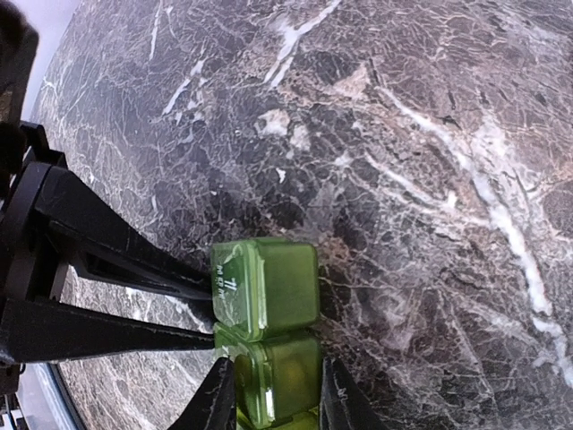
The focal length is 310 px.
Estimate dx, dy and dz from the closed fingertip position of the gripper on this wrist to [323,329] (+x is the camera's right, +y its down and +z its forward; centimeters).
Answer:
(1.6, -1.1, 1.0)

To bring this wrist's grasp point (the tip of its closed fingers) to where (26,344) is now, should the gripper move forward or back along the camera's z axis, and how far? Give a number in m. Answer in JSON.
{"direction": "back", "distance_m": 0.031}

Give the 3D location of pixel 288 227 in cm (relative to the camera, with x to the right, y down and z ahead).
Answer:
(0.4, 0.5, 11.4)

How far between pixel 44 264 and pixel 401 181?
0.14 metres

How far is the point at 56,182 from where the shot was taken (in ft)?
0.27

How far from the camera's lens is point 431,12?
0.09 metres

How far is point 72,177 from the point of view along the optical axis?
88mm

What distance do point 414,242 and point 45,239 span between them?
0.13 metres

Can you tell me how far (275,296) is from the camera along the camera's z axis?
84 mm

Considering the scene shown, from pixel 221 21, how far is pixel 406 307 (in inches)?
6.44

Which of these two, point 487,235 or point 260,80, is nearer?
point 487,235

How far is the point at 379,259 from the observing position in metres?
0.10

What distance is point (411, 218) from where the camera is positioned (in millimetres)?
91

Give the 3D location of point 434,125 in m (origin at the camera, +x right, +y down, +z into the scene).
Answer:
(0.051, -0.029, 0.088)

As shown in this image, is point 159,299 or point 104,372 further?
point 104,372

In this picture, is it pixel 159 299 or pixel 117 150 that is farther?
pixel 117 150

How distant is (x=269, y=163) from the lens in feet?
0.40

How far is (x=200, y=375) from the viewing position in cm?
13.4

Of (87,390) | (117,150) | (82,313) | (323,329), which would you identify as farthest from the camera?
(87,390)

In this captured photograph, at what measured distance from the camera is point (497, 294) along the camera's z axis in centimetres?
7.4

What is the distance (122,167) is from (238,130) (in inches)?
3.91

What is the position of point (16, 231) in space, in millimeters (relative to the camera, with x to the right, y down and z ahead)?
(-80, 5, 70)

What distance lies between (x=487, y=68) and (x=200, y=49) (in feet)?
0.47

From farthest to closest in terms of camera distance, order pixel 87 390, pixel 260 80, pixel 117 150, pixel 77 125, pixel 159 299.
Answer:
pixel 77 125 → pixel 87 390 → pixel 117 150 → pixel 159 299 → pixel 260 80

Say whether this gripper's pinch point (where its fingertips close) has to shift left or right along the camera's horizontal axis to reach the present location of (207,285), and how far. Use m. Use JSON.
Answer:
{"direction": "left", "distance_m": 0.028}

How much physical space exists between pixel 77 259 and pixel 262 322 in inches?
3.51

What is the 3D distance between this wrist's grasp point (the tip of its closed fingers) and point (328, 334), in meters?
0.02
